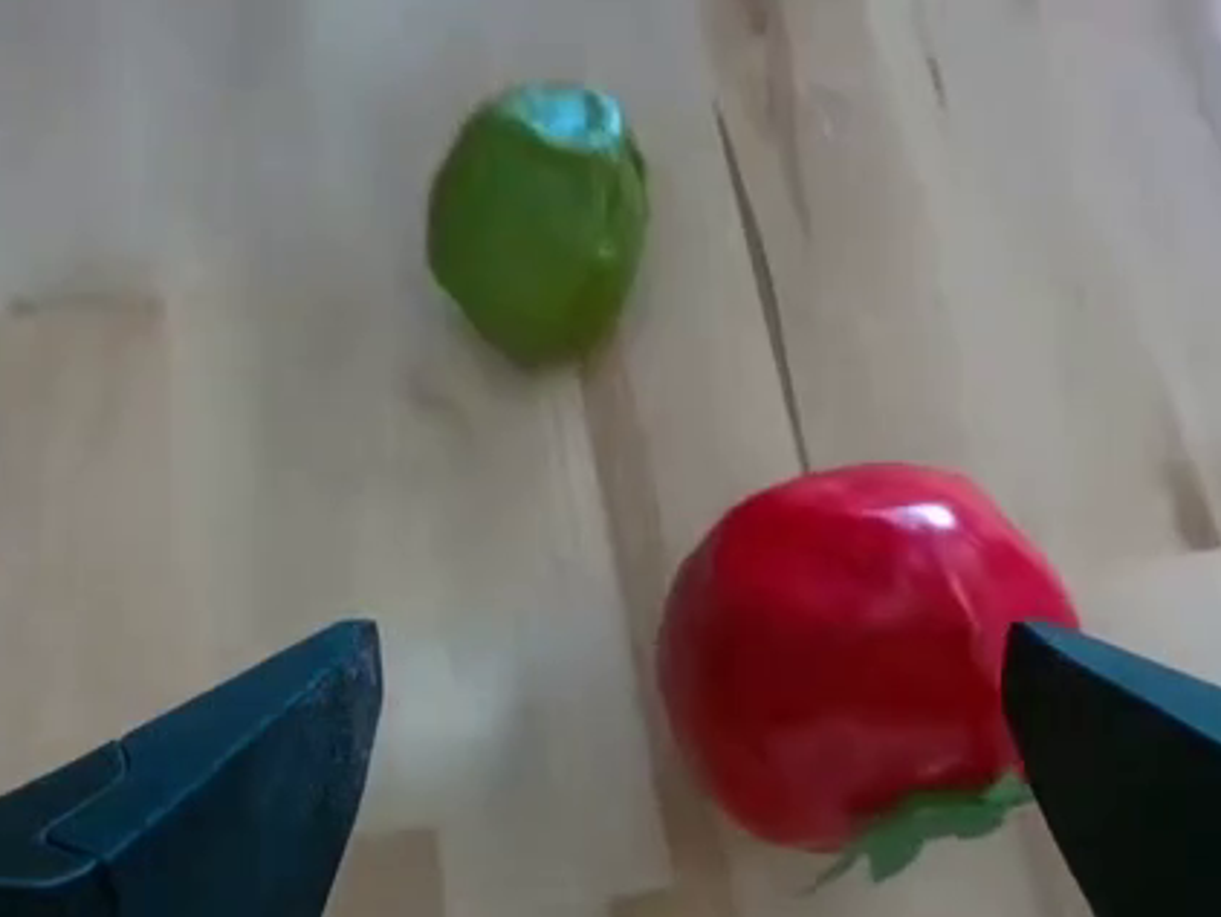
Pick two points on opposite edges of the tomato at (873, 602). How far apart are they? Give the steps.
Physical size ≈ 6.1 cm
Edges: (804, 848), (912, 466)
Size in pixels = √((912 - 804)² + (848 - 466)²) = 397 px
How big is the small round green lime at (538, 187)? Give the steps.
Physical size ≈ 5.2 cm
Edges: (538, 85), (538, 363)
Size in pixels = 363 - 85 = 278 px
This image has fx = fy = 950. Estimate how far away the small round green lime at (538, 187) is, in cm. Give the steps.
Distance from the camera = focal length · physical size / size in pixels = 950 · 5.2 / 278 = 17.8 cm
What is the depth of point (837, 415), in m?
0.21
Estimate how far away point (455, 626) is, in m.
0.19
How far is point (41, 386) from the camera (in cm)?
20.0
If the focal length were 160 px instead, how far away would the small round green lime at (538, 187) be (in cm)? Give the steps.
Distance from the camera = focal length · physical size / size in pixels = 160 · 5.2 / 278 = 3.0 cm
